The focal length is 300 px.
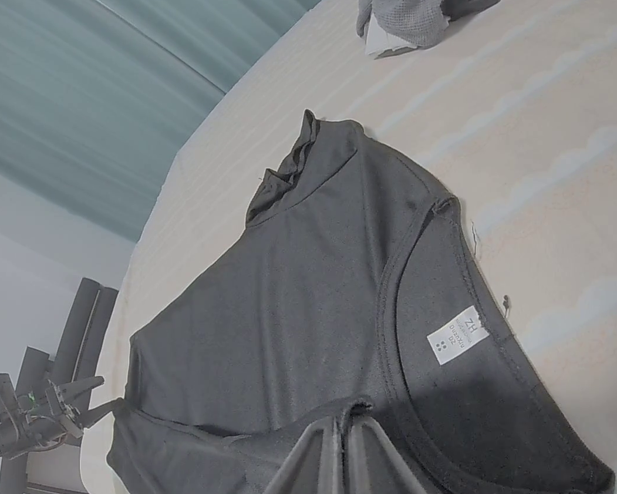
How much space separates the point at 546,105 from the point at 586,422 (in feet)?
0.64

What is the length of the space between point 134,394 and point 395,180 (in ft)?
1.73

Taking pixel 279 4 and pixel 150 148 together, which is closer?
pixel 279 4

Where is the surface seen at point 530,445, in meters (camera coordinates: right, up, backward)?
(0.094, -0.085, -0.094)

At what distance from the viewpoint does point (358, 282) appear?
0.21 meters

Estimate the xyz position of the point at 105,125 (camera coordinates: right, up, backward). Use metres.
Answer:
(-1.292, 0.768, -1.682)

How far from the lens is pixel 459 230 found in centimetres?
17.2

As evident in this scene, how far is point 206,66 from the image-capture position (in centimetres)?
142.6

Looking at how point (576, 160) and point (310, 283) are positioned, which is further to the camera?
point (310, 283)

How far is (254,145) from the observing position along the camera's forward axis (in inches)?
22.39

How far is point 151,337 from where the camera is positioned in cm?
49.8

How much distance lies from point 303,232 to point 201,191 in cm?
52.2

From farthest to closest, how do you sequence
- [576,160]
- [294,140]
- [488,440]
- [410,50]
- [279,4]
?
[279,4]
[294,140]
[410,50]
[576,160]
[488,440]

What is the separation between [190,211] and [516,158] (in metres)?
0.69

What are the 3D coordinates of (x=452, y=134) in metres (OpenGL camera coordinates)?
(0.111, 0.089, -0.215)

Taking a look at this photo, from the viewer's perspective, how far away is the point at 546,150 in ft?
0.50

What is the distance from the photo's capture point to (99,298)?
2.07 meters

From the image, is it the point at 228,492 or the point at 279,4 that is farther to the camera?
the point at 279,4

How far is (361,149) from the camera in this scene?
0.27 m

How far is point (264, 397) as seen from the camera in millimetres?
229

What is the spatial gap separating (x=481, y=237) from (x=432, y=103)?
0.15 metres

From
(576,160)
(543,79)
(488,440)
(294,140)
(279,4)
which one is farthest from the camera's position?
(279,4)

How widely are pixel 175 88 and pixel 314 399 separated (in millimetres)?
1798
